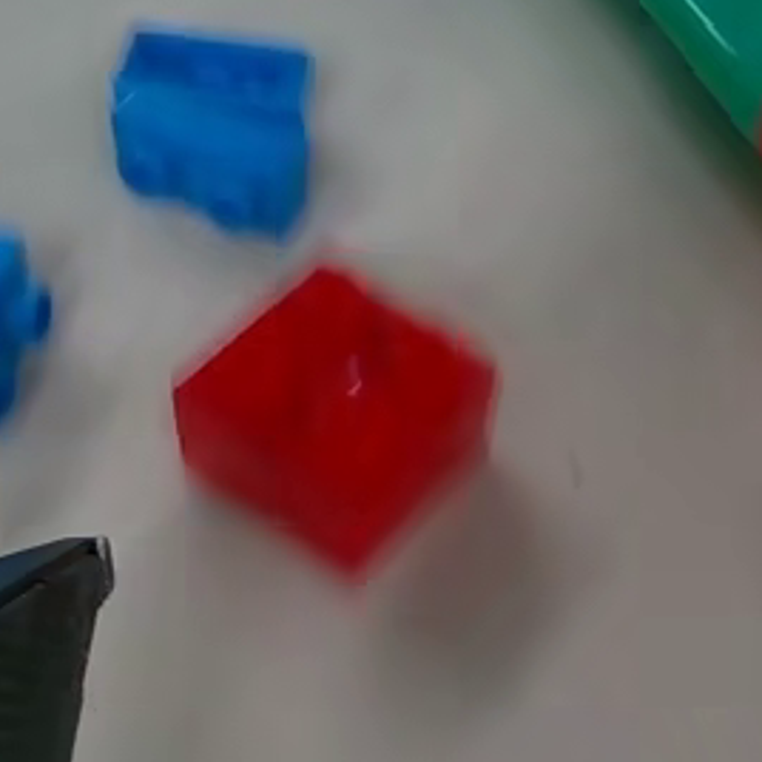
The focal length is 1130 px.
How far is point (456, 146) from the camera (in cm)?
19.7
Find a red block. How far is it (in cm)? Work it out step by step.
Location: (339, 410)
Endpoints: (244, 501), (430, 325)
Size in the image = √((430 − 244)² + (501 − 325)²) = 256 px
Actual size ≈ 3.4 cm
Depth = focal length × actual size / size in the image = 1130 × 3.4 / 256 = 15.0 cm
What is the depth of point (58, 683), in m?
0.088
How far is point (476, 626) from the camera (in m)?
0.154
